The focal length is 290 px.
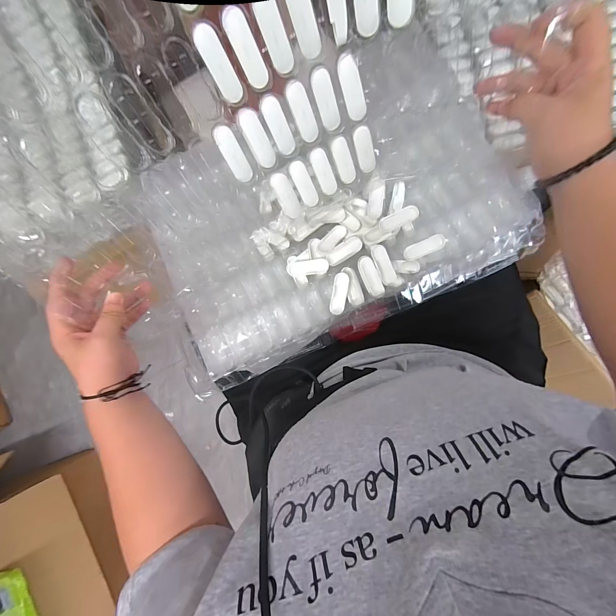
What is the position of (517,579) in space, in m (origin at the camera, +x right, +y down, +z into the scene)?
(0.105, 0.136, 0.147)

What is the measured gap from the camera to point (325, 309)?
0.491 m

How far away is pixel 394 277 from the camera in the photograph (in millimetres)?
463

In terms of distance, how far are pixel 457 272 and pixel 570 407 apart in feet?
0.819

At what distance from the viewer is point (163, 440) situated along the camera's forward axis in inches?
13.91

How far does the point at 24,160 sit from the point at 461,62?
0.823 m

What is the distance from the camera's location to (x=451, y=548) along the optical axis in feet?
0.539

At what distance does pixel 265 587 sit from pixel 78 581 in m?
1.528

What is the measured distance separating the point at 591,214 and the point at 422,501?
1.032 ft

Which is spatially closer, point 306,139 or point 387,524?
point 387,524

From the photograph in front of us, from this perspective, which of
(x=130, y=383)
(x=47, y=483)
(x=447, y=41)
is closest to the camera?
(x=130, y=383)

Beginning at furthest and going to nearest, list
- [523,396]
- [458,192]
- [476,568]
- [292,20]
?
[458,192] > [292,20] > [523,396] > [476,568]

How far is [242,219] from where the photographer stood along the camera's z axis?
21.41 inches

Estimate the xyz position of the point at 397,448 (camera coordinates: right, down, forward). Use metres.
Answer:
(0.069, 0.109, 0.229)

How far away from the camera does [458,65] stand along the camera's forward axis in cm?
65.7

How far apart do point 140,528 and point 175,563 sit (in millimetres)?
65

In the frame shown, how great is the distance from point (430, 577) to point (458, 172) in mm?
528

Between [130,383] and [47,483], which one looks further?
[47,483]

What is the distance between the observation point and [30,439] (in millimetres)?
1370

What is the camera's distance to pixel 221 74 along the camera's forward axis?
0.299 m

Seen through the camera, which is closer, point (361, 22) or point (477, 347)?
point (361, 22)

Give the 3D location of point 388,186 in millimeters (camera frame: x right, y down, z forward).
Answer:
(134, -201, 488)

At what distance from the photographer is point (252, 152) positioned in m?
0.357
